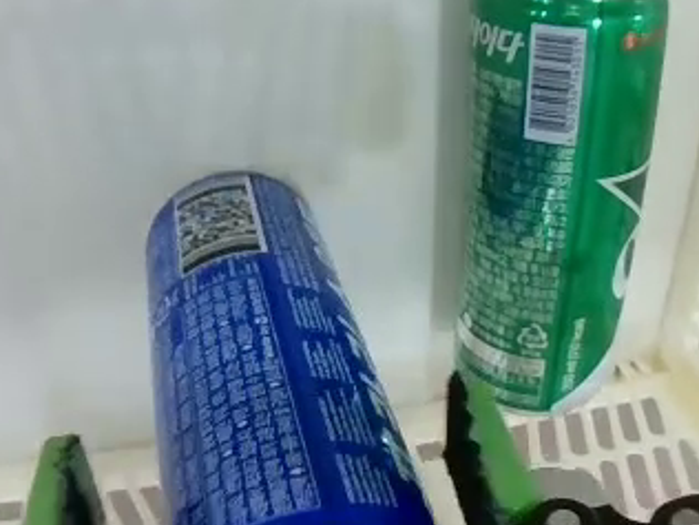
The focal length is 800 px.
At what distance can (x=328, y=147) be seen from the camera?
22.8cm

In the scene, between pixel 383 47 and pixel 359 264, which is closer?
pixel 383 47

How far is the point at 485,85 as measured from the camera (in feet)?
0.65

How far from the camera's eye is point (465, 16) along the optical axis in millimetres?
216

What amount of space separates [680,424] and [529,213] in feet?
0.44

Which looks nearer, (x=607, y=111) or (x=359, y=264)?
(x=607, y=111)

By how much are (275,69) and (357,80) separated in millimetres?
24

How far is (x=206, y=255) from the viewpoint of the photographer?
0.19 meters

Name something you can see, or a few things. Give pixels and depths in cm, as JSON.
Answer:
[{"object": "blue can", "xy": [282, 428], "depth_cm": 14.3}, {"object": "green can", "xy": [558, 173], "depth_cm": 19.4}]

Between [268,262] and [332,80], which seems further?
[332,80]

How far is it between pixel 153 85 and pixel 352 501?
0.421 ft

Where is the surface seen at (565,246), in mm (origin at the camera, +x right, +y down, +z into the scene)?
(56, -4, 203)

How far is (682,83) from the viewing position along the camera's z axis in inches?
9.63

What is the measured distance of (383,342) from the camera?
0.27 meters

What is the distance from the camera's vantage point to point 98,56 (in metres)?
0.20

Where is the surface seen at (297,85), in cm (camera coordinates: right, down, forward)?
(-1.4, -4.9, 21.6)

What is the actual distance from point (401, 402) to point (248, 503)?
0.16m

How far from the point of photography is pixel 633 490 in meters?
0.25
